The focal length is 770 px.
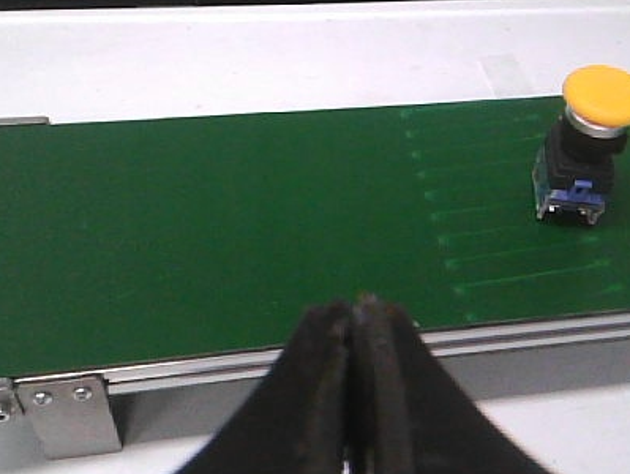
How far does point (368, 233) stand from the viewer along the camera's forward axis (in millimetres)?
375

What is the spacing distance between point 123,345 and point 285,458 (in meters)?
0.269

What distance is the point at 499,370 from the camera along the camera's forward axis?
1.342ft

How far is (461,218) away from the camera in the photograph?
0.383 meters

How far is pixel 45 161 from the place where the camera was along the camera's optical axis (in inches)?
15.63

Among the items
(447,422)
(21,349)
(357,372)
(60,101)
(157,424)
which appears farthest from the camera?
(60,101)

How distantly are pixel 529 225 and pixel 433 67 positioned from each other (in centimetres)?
22.2

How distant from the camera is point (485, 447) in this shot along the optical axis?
7.9 cm

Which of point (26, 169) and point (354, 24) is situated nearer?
point (26, 169)

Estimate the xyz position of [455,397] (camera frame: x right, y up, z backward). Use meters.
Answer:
(0.016, -0.018, -0.089)

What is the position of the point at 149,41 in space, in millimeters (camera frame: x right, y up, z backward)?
(-122, 144, -569)

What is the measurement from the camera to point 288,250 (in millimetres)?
367

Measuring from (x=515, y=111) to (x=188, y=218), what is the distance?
0.195 meters

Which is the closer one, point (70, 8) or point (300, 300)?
point (300, 300)

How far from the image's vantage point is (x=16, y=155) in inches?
15.68

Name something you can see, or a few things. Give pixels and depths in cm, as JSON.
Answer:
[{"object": "belt", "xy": [161, 231], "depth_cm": 37.2}]

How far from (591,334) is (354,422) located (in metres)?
0.283

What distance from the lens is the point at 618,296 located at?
356mm
